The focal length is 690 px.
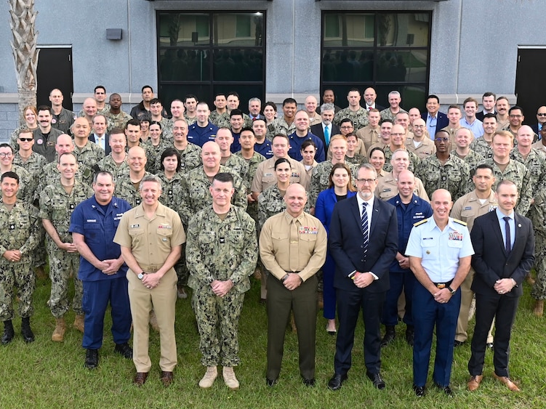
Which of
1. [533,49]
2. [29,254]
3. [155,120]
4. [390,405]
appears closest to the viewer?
[390,405]

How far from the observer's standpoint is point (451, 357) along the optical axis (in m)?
6.47

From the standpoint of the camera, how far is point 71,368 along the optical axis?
23.5 feet

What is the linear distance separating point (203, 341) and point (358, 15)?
1273cm

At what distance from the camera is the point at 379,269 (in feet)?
21.4

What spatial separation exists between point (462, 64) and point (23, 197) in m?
12.3

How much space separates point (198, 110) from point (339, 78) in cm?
794

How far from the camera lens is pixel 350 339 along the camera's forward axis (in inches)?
264

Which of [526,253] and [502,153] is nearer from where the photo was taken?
[526,253]

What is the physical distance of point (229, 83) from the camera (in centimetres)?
1819

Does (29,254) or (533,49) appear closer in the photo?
(29,254)

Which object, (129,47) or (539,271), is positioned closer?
(539,271)

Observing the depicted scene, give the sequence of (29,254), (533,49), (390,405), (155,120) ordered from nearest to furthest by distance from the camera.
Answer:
1. (390,405)
2. (29,254)
3. (155,120)
4. (533,49)

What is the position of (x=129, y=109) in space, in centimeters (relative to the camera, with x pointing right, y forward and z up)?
(-371, 1827, 246)

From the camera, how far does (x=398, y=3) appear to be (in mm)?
17065

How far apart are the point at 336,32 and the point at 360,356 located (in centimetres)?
1197

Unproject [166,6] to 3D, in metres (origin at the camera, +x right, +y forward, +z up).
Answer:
(-2.62, 17.53, 4.91)

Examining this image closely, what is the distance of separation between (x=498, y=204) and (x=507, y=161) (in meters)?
1.95

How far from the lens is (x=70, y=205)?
304 inches

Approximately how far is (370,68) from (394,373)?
12237mm

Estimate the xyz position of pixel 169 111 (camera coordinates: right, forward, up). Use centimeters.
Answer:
(-272, 1853, 245)

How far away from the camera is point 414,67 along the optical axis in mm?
17805

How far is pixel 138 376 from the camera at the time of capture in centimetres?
687
